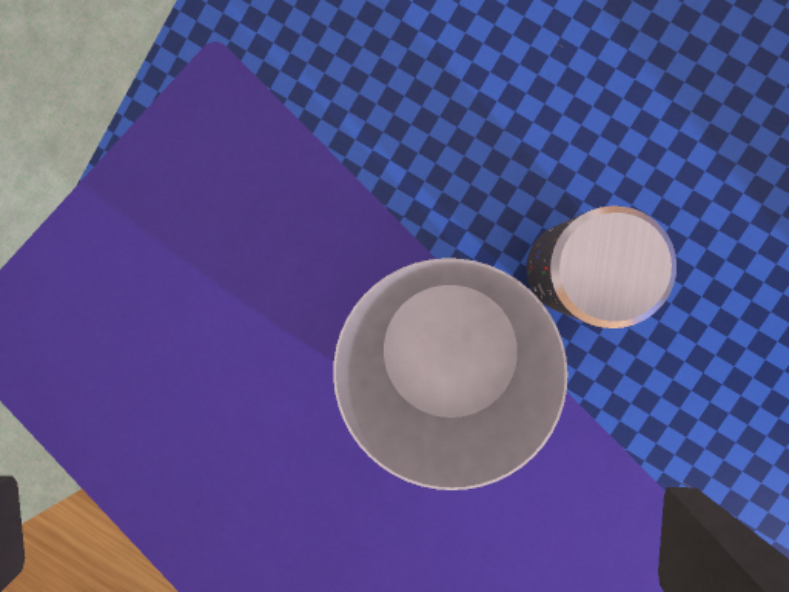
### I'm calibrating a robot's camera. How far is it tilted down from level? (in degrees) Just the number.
84

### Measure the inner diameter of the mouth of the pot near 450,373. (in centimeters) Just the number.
13

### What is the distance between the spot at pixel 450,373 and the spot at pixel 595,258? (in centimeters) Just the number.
17

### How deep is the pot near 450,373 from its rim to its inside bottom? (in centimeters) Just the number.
10

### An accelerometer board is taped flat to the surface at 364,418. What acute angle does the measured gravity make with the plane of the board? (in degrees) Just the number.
4

